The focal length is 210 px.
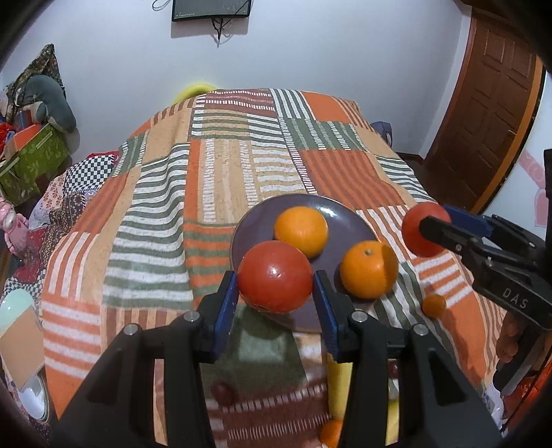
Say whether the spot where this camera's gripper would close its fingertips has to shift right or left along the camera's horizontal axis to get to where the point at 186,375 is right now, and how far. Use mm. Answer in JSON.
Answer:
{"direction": "left", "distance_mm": 26}

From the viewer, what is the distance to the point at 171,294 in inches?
8.25

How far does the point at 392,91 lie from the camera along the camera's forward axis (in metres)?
1.224

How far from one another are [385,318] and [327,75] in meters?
1.376

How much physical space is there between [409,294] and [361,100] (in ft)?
4.911

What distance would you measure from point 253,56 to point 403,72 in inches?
45.00

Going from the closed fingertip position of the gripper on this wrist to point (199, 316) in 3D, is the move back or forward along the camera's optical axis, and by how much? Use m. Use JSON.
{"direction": "back", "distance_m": 0.055}

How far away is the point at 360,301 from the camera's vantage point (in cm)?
21.4

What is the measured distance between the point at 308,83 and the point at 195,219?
1.250m

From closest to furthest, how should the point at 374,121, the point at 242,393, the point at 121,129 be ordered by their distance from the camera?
1. the point at 242,393
2. the point at 121,129
3. the point at 374,121

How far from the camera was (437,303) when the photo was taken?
192mm

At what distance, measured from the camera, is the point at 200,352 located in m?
0.062

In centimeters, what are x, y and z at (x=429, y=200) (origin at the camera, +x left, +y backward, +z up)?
(-34.5, -38.9, 5.1)

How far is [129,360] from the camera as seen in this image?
46 mm

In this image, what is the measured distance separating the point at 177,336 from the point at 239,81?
1283 millimetres

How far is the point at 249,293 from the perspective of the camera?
10.6cm

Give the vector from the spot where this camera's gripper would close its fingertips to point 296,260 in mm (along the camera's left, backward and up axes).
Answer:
(-11, 16, 14)

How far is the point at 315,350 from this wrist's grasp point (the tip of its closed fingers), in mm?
111

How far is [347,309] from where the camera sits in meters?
0.081

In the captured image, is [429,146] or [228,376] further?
[429,146]

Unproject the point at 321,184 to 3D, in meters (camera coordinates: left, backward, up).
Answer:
(-0.078, -0.360, 0.067)

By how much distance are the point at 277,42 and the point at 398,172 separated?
3.320ft

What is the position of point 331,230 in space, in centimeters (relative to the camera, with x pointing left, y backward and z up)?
(-7.5, -28.3, -1.1)

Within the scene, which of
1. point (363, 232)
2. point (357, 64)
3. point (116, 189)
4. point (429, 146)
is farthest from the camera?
point (429, 146)

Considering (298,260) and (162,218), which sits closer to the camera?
(298,260)

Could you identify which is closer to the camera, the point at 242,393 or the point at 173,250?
the point at 242,393

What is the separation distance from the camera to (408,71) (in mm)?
1092
